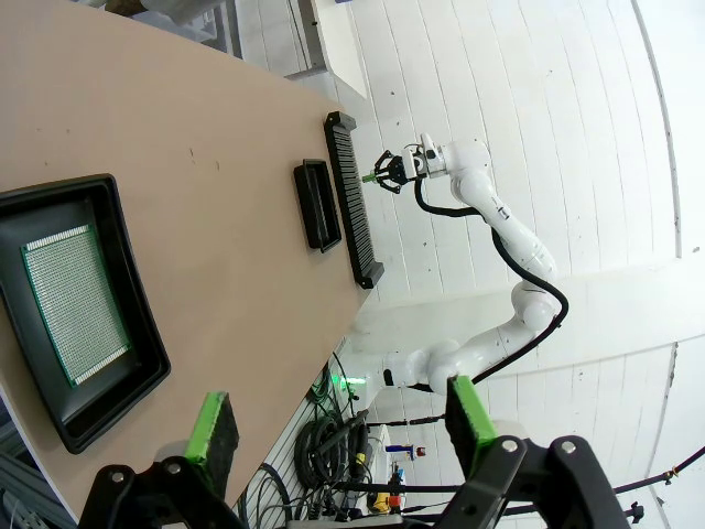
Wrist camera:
From where this photo was taken, how far away is pixel 631,481?
Options: 0.65 m | 2.22 m | 4.09 m | 1.20 m
Answer: 2.22 m
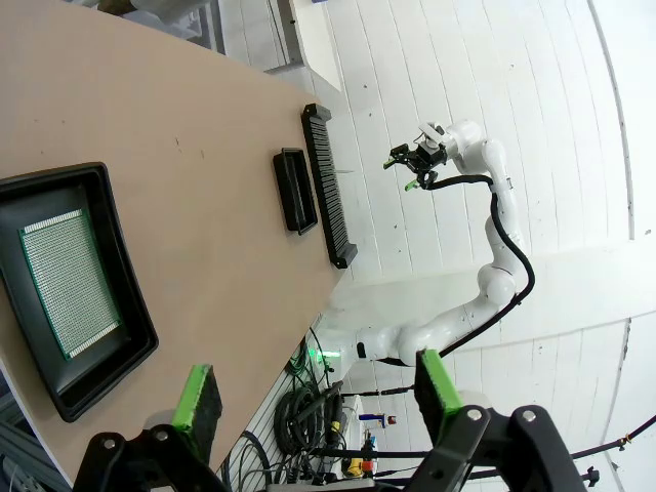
From where this photo was taken, how far away is pixel 333,466?
Options: 1.10 m | 0.60 m
Answer: 1.10 m
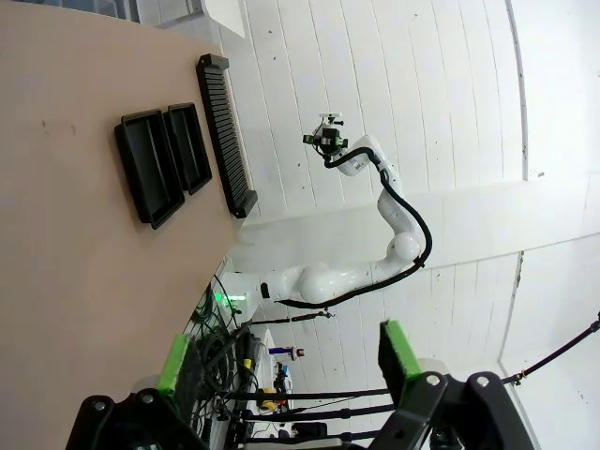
From where this photo was taken, how far away is the trays at 150,168?
Options: 0.56 m | 0.18 m | 0.38 m | 0.26 m
Answer: 0.56 m
